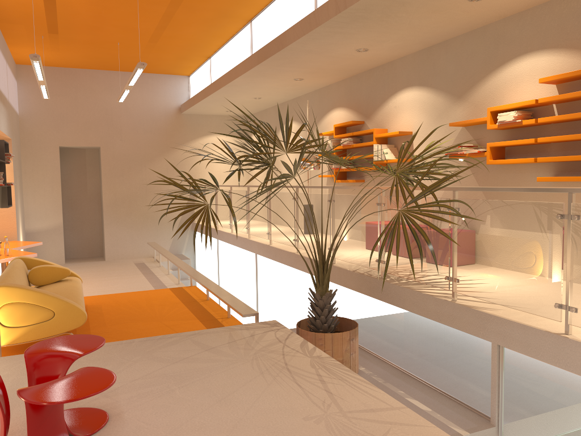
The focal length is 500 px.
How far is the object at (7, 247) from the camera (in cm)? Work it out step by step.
Edge pixels: (6, 236), (6, 256)
Physical span ≈ 28.6 cm
Span in pixels = 256 - 236 = 20 px
Depth = focal length · physical span / span in pixels = 500 · 28.6 / 20 = 715.0 cm
